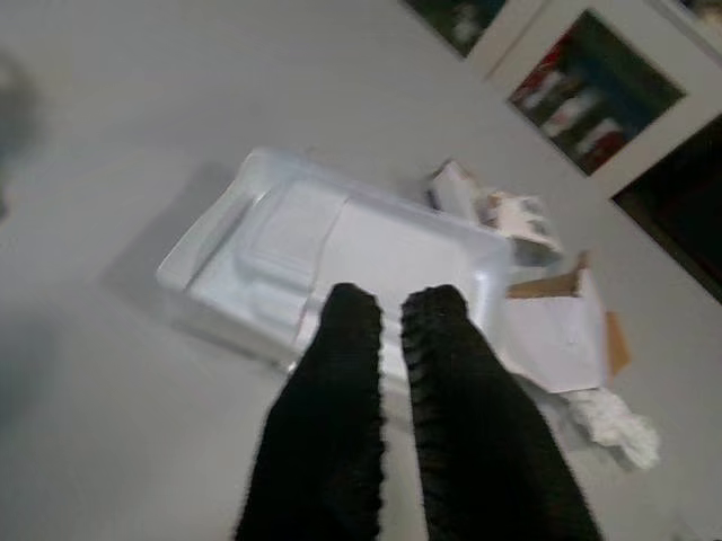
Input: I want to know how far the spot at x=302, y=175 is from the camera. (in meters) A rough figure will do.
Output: About 0.25 m from the camera.
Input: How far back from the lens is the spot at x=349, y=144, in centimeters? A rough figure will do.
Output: Depth: 33 cm.
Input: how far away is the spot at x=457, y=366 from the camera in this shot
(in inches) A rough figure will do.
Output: 3 in, roughly.
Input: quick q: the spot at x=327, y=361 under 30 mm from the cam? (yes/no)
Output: no
